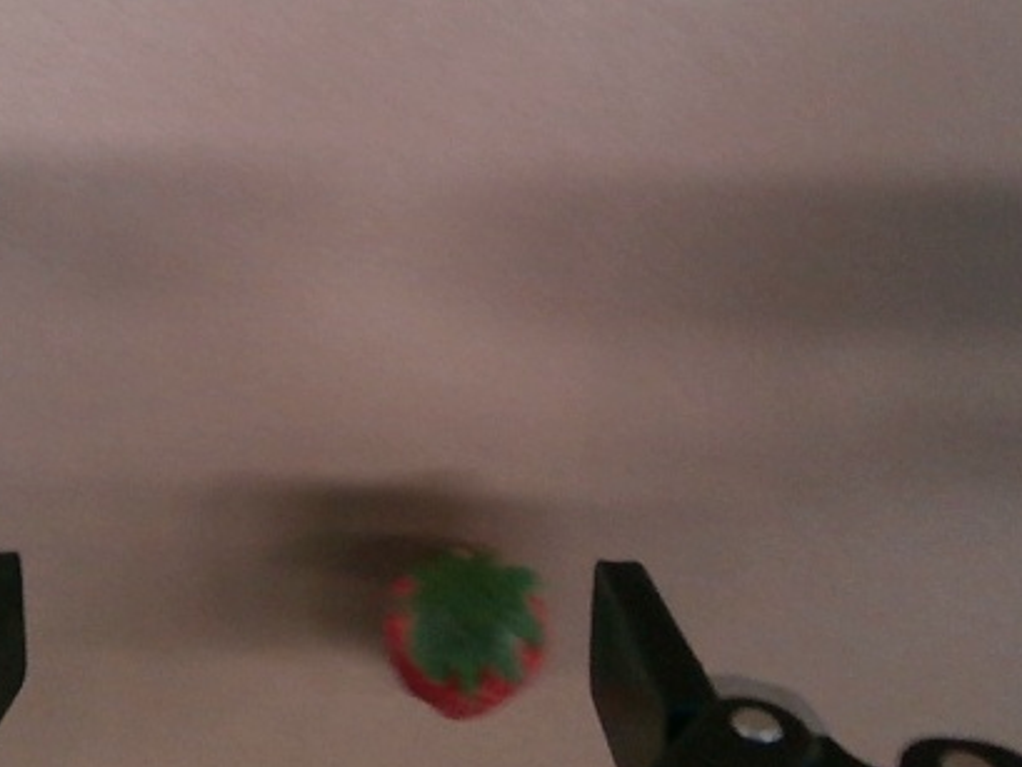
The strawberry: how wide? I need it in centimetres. About 3.0 centimeters
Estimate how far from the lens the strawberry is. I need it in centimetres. About 17.8 centimeters
